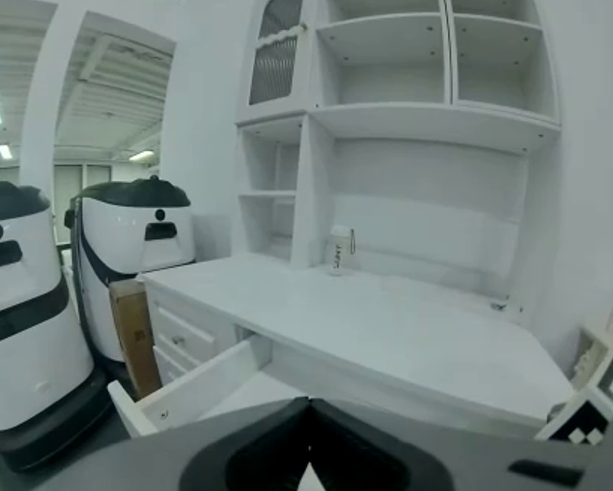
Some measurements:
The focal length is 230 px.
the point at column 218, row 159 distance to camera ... 125 cm.
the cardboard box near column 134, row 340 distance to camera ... 65 cm.
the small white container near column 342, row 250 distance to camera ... 72 cm.
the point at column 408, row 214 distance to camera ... 80 cm.
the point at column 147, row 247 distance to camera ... 93 cm.
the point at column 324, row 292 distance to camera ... 56 cm.
